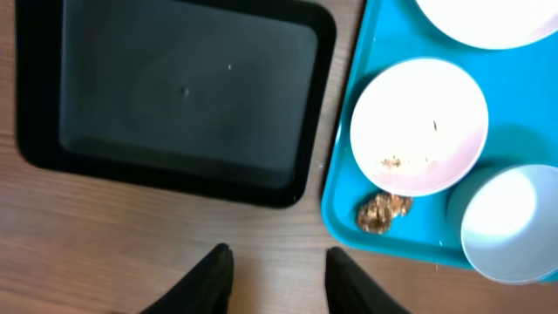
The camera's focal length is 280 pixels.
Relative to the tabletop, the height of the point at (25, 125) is 3.5cm.
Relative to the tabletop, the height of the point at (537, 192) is 1.9cm.
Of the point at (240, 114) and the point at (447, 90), the point at (240, 114) is lower.
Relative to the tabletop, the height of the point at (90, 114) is 0.0cm.
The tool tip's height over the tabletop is 21.0cm.
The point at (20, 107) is 3.9cm above the tabletop.
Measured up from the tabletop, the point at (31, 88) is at 3.0cm.
